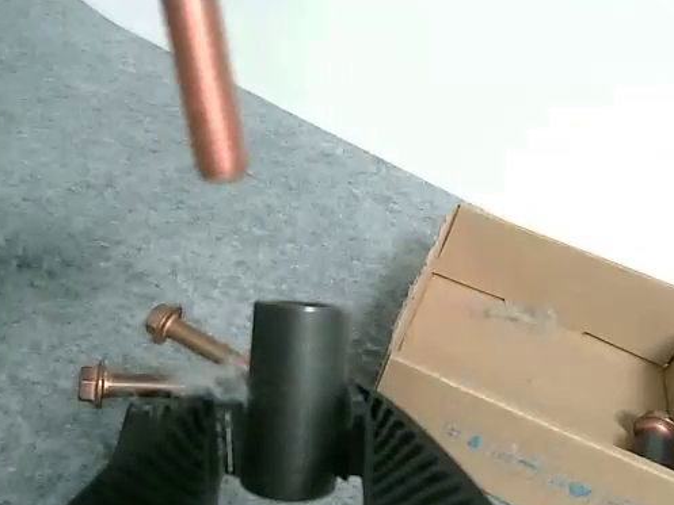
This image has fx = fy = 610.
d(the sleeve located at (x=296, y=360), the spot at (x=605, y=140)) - 39 cm.
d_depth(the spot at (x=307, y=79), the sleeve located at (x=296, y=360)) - 44 cm.
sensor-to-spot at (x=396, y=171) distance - 51 cm.
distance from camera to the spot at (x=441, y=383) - 24 cm.
